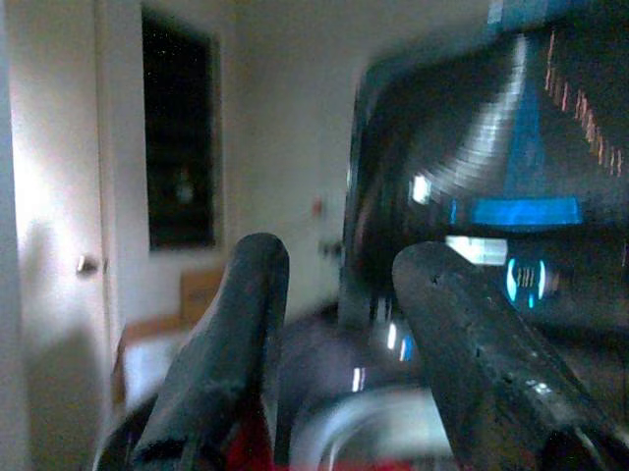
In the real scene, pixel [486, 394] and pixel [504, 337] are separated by 9 mm, point to point.
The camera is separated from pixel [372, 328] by 500 mm.
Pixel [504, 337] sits 63 mm from the camera.
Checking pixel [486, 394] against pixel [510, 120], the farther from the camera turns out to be pixel [510, 120].
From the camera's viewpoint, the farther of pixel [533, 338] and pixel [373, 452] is pixel [373, 452].
